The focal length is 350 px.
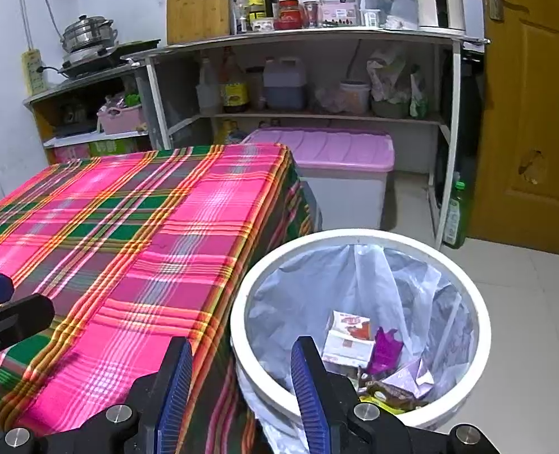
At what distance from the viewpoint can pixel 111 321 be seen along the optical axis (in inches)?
10.33

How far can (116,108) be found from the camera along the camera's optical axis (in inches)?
46.43

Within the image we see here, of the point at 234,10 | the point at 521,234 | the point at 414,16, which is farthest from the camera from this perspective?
the point at 234,10

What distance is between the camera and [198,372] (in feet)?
0.76

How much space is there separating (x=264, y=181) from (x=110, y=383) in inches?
13.18

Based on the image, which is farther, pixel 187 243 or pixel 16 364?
pixel 187 243

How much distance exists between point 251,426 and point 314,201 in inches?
18.61

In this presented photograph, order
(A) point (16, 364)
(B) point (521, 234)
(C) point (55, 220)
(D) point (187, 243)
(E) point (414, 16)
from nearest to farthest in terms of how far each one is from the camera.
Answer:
(A) point (16, 364)
(D) point (187, 243)
(C) point (55, 220)
(E) point (414, 16)
(B) point (521, 234)

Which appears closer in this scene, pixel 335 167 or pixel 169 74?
pixel 335 167

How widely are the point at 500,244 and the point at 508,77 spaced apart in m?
0.62

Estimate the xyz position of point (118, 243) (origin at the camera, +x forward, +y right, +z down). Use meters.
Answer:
(0.372, -0.187, 0.016)

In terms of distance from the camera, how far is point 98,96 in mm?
1344

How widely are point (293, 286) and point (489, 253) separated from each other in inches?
41.59

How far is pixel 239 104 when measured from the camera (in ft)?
4.56

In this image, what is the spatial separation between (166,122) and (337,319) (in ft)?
3.65

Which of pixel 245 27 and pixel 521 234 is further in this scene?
pixel 245 27

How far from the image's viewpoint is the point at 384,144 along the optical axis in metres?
1.15

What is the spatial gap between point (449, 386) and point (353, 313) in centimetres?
17.2

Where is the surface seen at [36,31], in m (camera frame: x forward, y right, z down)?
(1.189, -1.147, -1.022)

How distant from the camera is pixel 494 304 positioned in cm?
90.3

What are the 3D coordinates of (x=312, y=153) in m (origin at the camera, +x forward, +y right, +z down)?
(1.101, 0.109, -0.239)

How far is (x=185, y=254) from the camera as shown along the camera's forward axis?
342 mm

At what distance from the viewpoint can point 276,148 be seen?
0.59m
